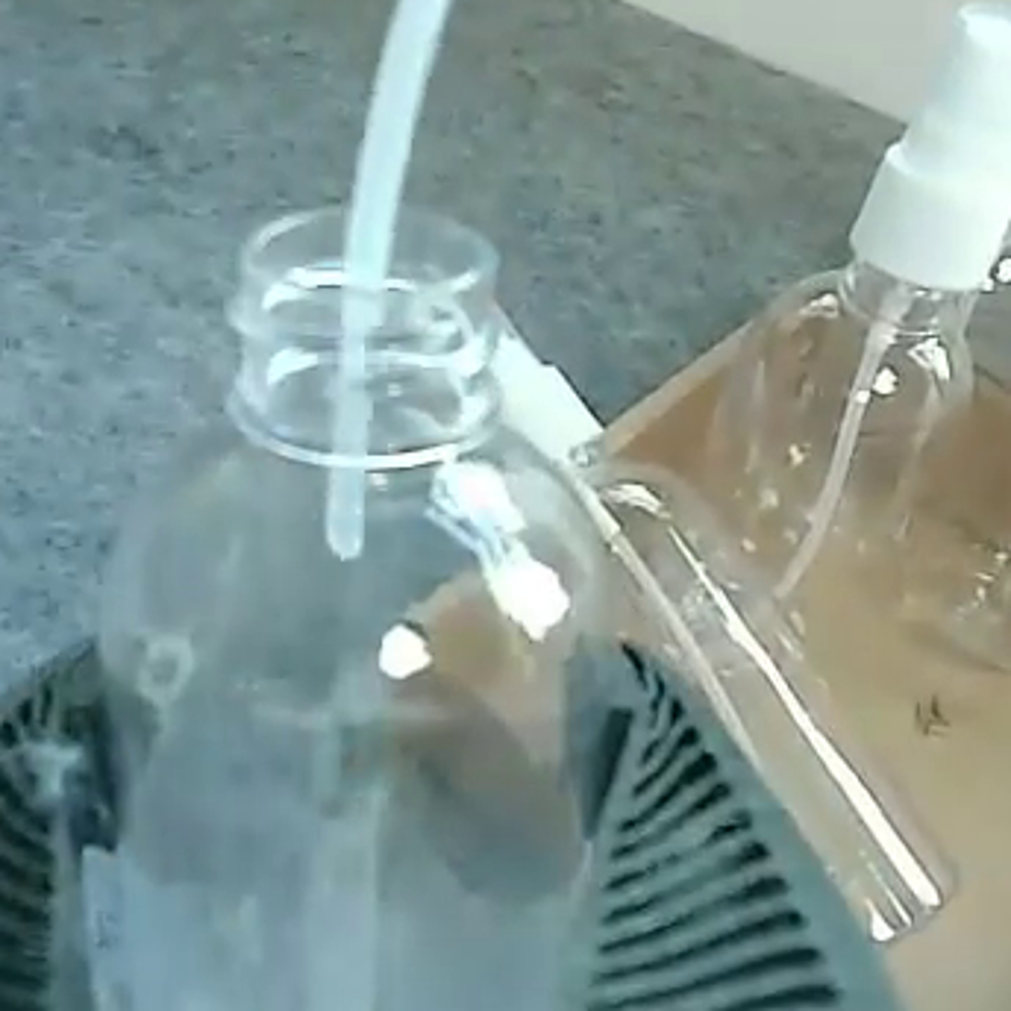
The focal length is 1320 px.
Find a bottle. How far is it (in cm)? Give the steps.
Location: (348, 765)
Edge pixels: (104, 668), (583, 668)
Apparent size = 583 - 104 = 479 px
Real size: about 4.0 cm
Depth = focal length * real size / apparent size = 1320 * 4.0 / 479 = 11.0 cm
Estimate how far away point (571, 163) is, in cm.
42.0
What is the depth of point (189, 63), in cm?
43.3
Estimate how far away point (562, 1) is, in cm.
49.2
